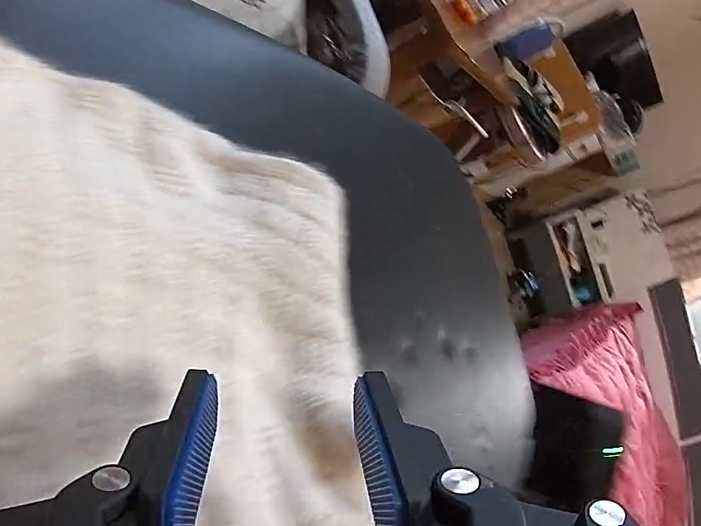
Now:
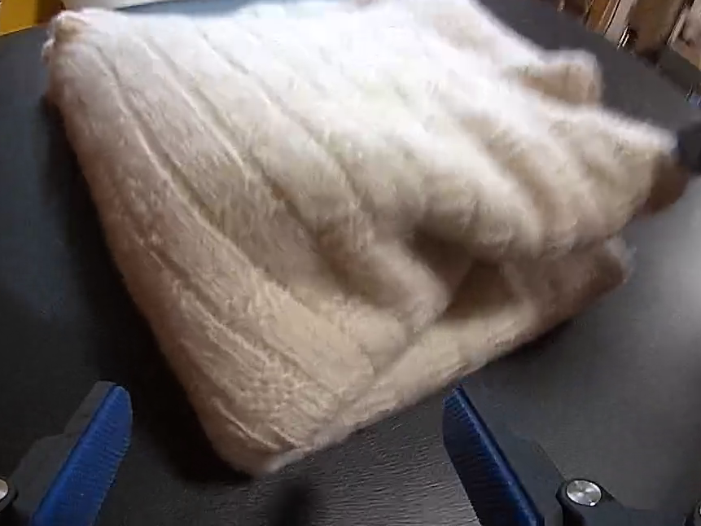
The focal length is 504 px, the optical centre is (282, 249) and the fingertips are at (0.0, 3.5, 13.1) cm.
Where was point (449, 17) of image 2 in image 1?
[286, 279]
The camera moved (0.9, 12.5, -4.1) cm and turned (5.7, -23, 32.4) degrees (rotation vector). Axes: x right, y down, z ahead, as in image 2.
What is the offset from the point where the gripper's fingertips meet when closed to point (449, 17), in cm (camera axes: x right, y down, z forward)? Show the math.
In image 1: (286, 279)
Lens distortion: too large to triangulate
Depth ~ 23.9 cm
Right of the camera ~ 8.9 cm
Down from the camera ~ -12.4 cm
Offset = (right, down, depth) - fingertips = (8.9, -12.4, 23.9) - (0.0, 3.5, 13.1) = (8.9, -15.9, 10.8) cm
Between the fingers? no
